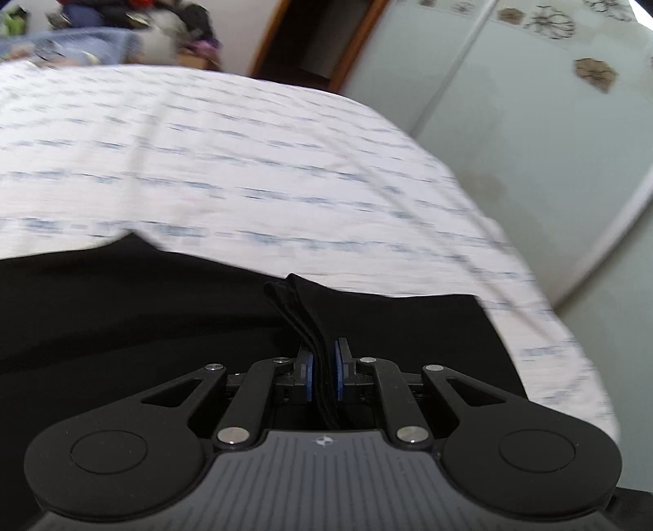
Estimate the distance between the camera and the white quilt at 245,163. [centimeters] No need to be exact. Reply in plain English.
About 32 cm from the camera.
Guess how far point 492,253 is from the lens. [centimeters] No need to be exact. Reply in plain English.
Estimated at 40 cm.
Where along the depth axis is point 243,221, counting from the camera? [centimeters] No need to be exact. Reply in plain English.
The camera is 25 cm from point 243,221.
